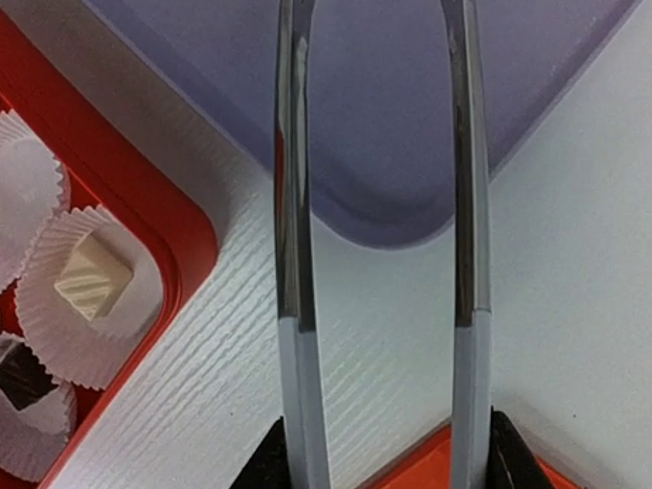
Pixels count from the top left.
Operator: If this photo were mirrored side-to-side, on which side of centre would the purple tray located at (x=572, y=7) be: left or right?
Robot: left
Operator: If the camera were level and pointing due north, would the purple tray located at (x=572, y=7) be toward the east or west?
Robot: east
